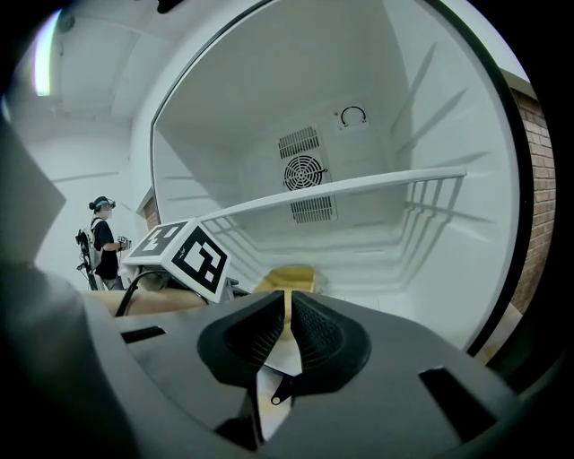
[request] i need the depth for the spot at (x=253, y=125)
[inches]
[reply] Around 11 inches.
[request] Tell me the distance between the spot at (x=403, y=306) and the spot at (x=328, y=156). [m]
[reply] Straight line: 0.33 meters.
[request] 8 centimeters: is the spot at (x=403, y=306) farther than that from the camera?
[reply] Yes.
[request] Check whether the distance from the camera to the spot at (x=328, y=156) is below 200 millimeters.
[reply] No.
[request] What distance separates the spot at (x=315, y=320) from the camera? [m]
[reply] Around 0.07 meters.
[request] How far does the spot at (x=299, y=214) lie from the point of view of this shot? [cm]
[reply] Close to 32 centimeters.
